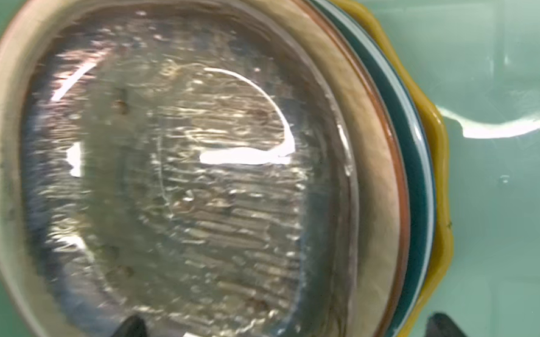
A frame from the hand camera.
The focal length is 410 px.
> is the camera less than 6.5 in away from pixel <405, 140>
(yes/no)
yes
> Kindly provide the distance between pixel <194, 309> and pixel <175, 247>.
around 2.4 cm
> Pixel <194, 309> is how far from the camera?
around 16.9 cm
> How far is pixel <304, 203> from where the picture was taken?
around 14.0 cm
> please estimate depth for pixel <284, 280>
around 15.4 cm
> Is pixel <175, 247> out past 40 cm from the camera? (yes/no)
no
